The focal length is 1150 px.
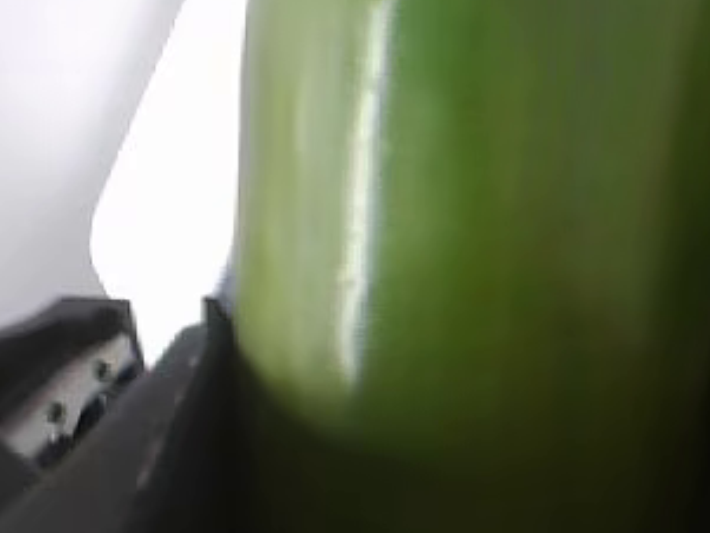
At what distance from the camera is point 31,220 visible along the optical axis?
0.753 metres

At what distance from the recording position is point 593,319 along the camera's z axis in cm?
8.9

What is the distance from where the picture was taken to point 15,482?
0.205 metres

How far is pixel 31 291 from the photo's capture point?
78.6cm

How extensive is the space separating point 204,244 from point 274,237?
1.709ft

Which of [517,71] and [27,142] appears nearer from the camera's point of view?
[517,71]

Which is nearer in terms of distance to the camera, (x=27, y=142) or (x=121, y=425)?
(x=121, y=425)

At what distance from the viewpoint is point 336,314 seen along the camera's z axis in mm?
91

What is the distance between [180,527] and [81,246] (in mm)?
707

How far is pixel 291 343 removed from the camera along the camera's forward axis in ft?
0.311

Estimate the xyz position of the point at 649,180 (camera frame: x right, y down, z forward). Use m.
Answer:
(0.023, -0.007, 0.088)

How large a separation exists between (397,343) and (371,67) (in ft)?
0.069

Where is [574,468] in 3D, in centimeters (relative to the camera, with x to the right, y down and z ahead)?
(1.7, 1.6, 9.1)

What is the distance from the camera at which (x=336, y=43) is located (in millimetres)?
89

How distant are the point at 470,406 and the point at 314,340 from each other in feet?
0.044

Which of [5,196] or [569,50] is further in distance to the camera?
[5,196]

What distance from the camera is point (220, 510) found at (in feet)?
0.346
